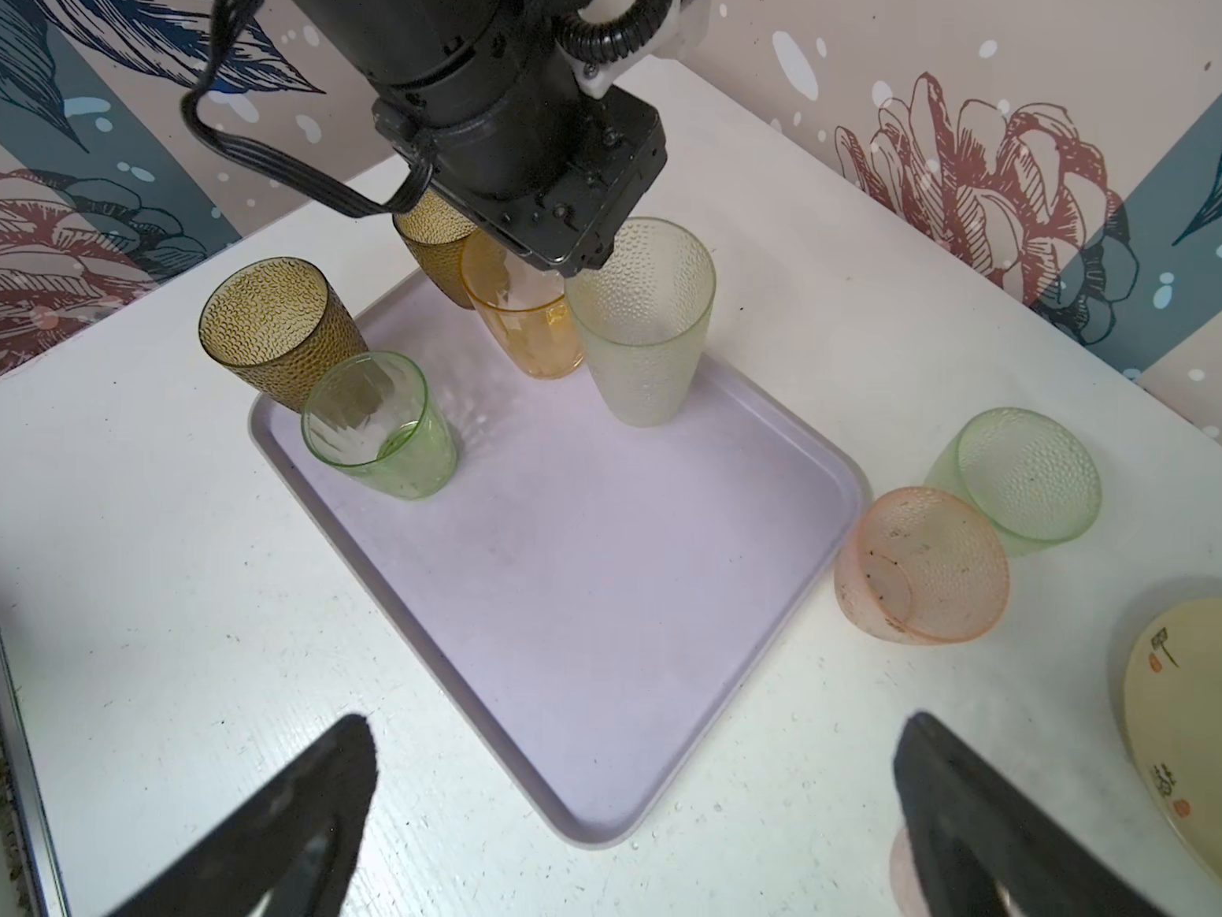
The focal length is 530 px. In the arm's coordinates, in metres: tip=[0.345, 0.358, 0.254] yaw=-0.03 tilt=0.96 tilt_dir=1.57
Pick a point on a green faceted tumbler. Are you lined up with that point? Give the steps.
Green faceted tumbler: pixel (382, 429)
Spot straight below the gripper: (650, 737)
Offset right in the image ≈ -0.189 m
Offset up in the image ≈ 0.185 m
Image right, in the arm's axes = (cos(yaw), sin(yaw)) = (cos(-0.03), sin(-0.03)) = (1.000, -0.030)
Image up, in the arm's axes = (-sin(yaw), cos(yaw)) = (0.030, 1.000)
Move = offset right × image right + offset up × image up = -0.189 × (1.000, -0.030) + 0.185 × (0.030, 1.000) = (-0.183, 0.191) m
New position = tip + move = (0.345, 0.358) + (-0.183, 0.191) = (0.162, 0.549) m
Length of the move = √((-0.183)² + 0.191²) = 0.265 m
Lined up (within 0.02 m)? 0.265 ≥ 0.02, so no
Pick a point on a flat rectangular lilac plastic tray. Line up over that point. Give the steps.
Flat rectangular lilac plastic tray: pixel (579, 584)
Spot straight below the gripper: (650, 737)
Offset right in the image ≈ -0.044 m
Offset up in the image ≈ 0.082 m
Image right, in the arm's axes = (cos(yaw), sin(yaw)) = (cos(-0.03), sin(-0.03)) = (1.000, -0.030)
Image up, in the arm's axes = (-sin(yaw), cos(yaw)) = (0.030, 1.000)
Move = offset right × image right + offset up × image up = -0.044 × (1.000, -0.030) + 0.082 × (0.030, 1.000) = (-0.042, 0.083) m
New position = tip + move = (0.345, 0.358) + (-0.042, 0.083) = (0.303, 0.441) m
Length of the move = √((-0.042)² + 0.083²) = 0.093 m
Lined up already (within 0.02 m)? 0.093 ≥ 0.02, so no
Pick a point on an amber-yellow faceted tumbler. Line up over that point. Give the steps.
Amber-yellow faceted tumbler: pixel (530, 323)
Spot straight below the gripper: (650, 737)
Offset right in the image ≈ -0.068 m
Offset up in the image ≈ 0.212 m
Image right, in the arm's axes = (cos(yaw), sin(yaw)) = (cos(-0.03), sin(-0.03)) = (1.000, -0.030)
Image up, in the arm's axes = (-sin(yaw), cos(yaw)) = (0.030, 1.000)
Move = offset right × image right + offset up × image up = -0.068 × (1.000, -0.030) + 0.212 × (0.030, 1.000) = (-0.062, 0.214) m
New position = tip + move = (0.345, 0.358) + (-0.062, 0.214) = (0.283, 0.572) m
Length of the move = √((-0.062)² + 0.214²) = 0.223 m
Lined up already (within 0.02 m)? 0.223 ≥ 0.02, so no
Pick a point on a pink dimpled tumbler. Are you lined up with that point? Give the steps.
Pink dimpled tumbler: pixel (923, 565)
Spot straight below the gripper: (650, 737)
Offset right in the image ≈ 0.168 m
Offset up in the image ≈ 0.085 m
Image right, in the arm's axes = (cos(yaw), sin(yaw)) = (cos(-0.03), sin(-0.03)) = (1.000, -0.030)
Image up, in the arm's axes = (-sin(yaw), cos(yaw)) = (0.030, 1.000)
Move = offset right × image right + offset up × image up = 0.168 × (1.000, -0.030) + 0.085 × (0.030, 1.000) = (0.171, 0.080) m
New position = tip + move = (0.345, 0.358) + (0.171, 0.080) = (0.516, 0.438) m
Length of the move = √(0.171² + 0.080²) = 0.189 m
Lined up (within 0.02 m)? 0.189 ≥ 0.02, so no
